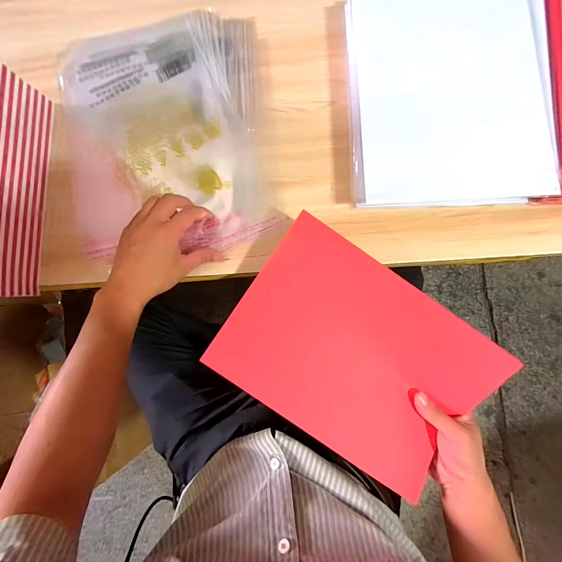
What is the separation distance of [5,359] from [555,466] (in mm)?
1887

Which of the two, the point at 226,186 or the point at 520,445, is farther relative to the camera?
the point at 520,445

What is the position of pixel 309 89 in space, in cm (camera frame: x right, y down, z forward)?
(4.1, -27.1, 41.0)

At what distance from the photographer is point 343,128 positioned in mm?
396

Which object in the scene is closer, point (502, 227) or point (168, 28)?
point (502, 227)

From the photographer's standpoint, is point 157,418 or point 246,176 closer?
point 246,176

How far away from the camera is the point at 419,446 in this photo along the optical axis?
0.345 metres

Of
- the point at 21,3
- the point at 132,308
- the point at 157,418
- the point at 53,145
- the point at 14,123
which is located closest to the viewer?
the point at 132,308

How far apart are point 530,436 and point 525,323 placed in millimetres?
400

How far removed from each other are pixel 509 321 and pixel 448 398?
3.271 ft

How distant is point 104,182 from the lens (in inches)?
15.90

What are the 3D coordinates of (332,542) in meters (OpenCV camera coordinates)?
(0.052, 0.262, 0.286)

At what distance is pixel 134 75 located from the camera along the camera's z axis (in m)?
0.427

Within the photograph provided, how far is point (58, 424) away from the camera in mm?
279

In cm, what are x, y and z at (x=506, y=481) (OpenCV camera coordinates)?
(78.7, 70.1, 101.5)

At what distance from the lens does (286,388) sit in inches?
13.42

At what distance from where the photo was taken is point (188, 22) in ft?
1.410

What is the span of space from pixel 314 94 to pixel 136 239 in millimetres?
315

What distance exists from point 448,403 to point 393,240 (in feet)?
0.677

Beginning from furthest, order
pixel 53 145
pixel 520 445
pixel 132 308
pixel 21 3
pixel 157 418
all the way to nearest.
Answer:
pixel 520 445 > pixel 21 3 > pixel 157 418 > pixel 53 145 > pixel 132 308

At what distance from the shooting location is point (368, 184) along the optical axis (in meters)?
0.396

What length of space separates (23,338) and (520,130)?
1355 mm

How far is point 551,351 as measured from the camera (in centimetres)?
108.0
